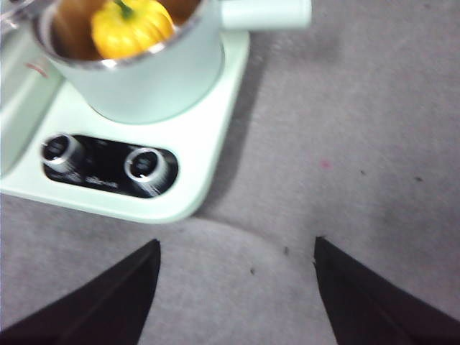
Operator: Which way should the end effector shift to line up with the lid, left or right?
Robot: left
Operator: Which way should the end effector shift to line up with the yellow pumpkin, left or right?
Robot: left
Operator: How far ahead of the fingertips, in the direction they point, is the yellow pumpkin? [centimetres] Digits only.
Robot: 22.9
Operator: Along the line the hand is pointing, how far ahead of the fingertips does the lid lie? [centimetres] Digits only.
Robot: 23.2
